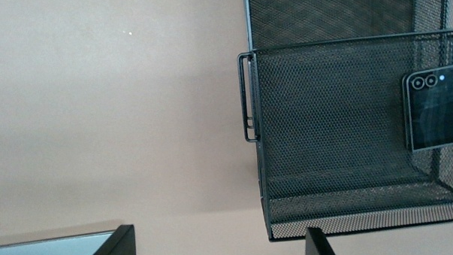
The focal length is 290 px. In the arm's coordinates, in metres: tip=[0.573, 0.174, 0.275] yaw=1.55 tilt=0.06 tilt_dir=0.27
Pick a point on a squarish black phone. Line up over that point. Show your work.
Squarish black phone: pixel (442, 106)
Going straight down, the gripper lands at: (229, 135)
Error right in the picture ≈ 0.219 m
Error up in the picture ≈ 0.056 m
Picture right, in the arm's axes = (cos(yaw), sin(yaw)) = (cos(1.55), sin(1.55)) = (0.021, 1.000)
Picture up, in the arm's axes = (-sin(yaw), cos(yaw)) = (-1.000, 0.021)
Move = error right · picture right + error up · picture up = 0.219 · (0.021, 1.000) + 0.056 · (-1.000, 0.021) = (-0.051, 0.220) m
Goal = tip + move = (0.573, 0.174) + (-0.051, 0.220) = (0.522, 0.394) m
Distance to move = √((-0.051)² + 0.220²) = 0.226 m
Already lined up (within 0.02 m)? 0.226 ≥ 0.02, so no
